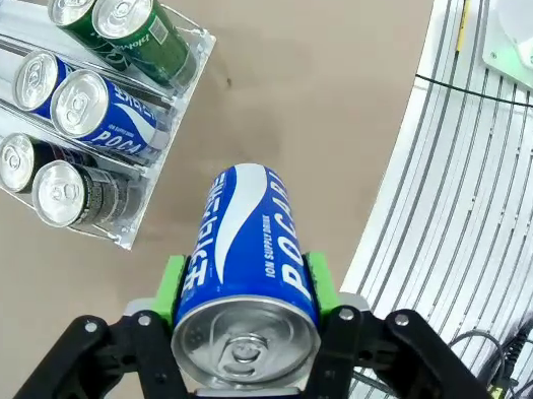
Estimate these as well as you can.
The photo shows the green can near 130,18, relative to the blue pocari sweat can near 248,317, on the left.
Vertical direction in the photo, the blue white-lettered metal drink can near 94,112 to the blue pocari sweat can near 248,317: down.
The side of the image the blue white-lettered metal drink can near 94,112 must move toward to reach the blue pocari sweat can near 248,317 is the right.
